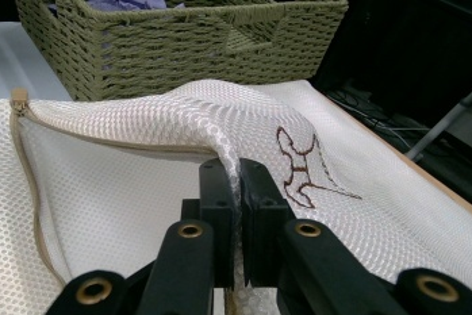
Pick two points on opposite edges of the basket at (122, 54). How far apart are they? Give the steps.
Actual size ≈ 39.1 cm
Edge pixels: (41, 50), (325, 50)
Size in pixels = 325 − 41 = 284 px
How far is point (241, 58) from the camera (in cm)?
35.5
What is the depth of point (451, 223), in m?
0.319
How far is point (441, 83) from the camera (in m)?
1.587
